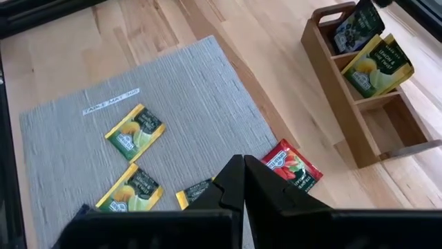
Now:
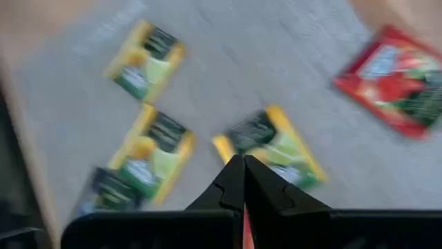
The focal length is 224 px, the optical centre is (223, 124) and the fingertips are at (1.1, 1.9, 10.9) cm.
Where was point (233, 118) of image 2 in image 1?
[190, 181]
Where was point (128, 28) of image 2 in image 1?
[128, 106]
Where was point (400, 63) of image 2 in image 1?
[288, 162]
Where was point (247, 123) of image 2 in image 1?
[199, 185]
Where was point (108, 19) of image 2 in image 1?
[113, 97]
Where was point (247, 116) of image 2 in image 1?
[200, 181]
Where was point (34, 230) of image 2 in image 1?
out of view
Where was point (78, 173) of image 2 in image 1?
[68, 208]
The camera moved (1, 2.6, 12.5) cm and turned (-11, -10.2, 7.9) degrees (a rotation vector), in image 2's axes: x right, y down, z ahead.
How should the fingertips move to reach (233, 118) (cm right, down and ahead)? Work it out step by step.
Match in image 1: (190, 181)
Lens distortion: small
With the camera's turn undone = (190, 181) rotated by (11, 10.2, -7.9) degrees = (235, 138)
Shift in y = 138 - 118 = 20 px
Pixels from centre = 138 - 124 = 14 px
Depth = (focal length * move down - pixels from centre * move ahead) / shift = (224 * 2.6 - 14 * 12.5) / 20 = (582.4 - 175) / 20 = 407.4 / 20 = 20.4 cm
Right of the camera = (x - centre x) * depth / focal length = (233 - 223) * 20.4 / 224 = 0.9 cm
Down from the camera = (y - centre y) * depth / focal length = (118 - 124) * 20.4 / 224 = -0.5 cm
Offset = (right, down, depth) - fingertips = (0.9, -0.5, 20.4) - (1.1, 1.9, 10.9) = (-0.2, -2.4, 9.5) cm
Would closing now pinch that exact spot? no
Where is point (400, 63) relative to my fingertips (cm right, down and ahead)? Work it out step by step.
Match in image 1: (288, 162)
Lens distortion: small
With the camera's turn undone = (288, 162) rotated by (11, 10.2, -7.9) degrees = (335, 107)
Shift in x = 335 - 400 = -65 px
Pixels from centre = 335 - 223 = 112 px
Depth = (focal length * move right - pixels from centre * move ahead) / shift = (224 * 1 - 112 * 12.5) / (-65) = (224 - 1400) / (-65) = -1176 / (-65) = 18.1 cm
Right of the camera = (x - centre x) * depth / focal length = (400 - 223) * 18.1 / 224 = 14.3 cm
Down from the camera = (y - centre y) * depth / focal length = (63 - 124) * 18.1 / 224 = -4.9 cm
Offset = (right, down, depth) - fingertips = (14.3, -4.9, 18.1) - (1.1, 1.9, 10.9) = (13.2, -6.8, 7.2) cm
Would closing now pinch that exact spot? no
